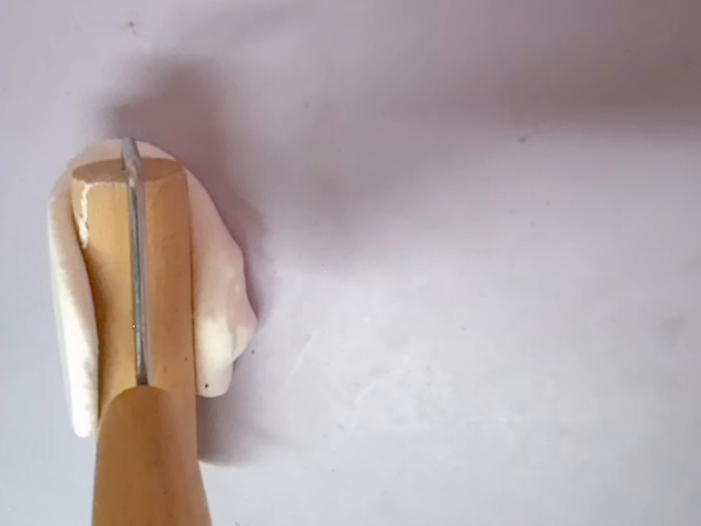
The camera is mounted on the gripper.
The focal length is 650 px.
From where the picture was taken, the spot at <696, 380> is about 5.8 in away.
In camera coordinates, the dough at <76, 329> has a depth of 5.7 in.
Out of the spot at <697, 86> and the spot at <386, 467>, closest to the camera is the spot at <697, 86>.
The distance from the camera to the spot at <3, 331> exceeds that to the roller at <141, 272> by 2.7 in.
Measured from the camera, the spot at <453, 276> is 6.1 in away.
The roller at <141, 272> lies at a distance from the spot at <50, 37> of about 2.8 in.
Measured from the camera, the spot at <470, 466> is 6.7 in away.
